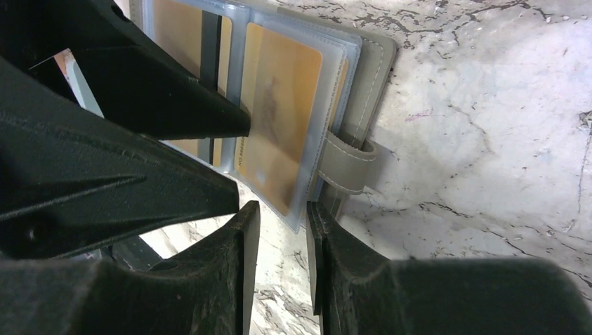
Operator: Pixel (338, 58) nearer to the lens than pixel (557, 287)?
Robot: no
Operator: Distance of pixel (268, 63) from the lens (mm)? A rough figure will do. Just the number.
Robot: 141
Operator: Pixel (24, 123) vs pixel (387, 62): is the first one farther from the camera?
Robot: no
